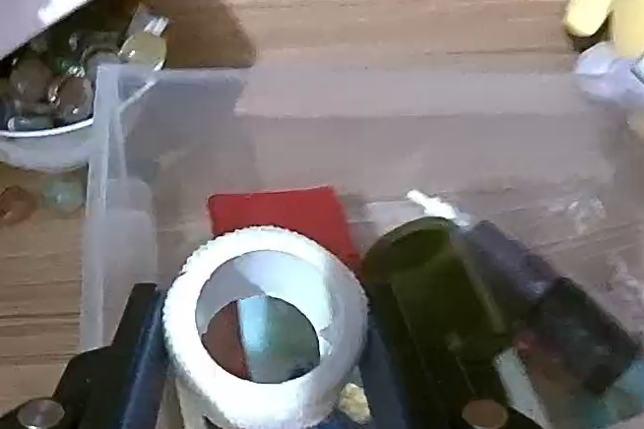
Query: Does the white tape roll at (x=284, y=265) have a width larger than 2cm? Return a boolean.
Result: True
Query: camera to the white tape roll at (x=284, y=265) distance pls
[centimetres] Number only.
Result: 12
